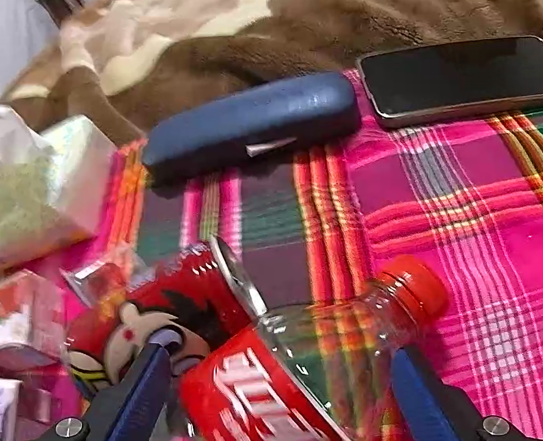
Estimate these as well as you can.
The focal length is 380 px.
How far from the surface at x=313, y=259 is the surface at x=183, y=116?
14.1 centimetres.

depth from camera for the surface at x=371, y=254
17.1 centimetres.

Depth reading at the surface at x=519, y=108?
19.2 centimetres.

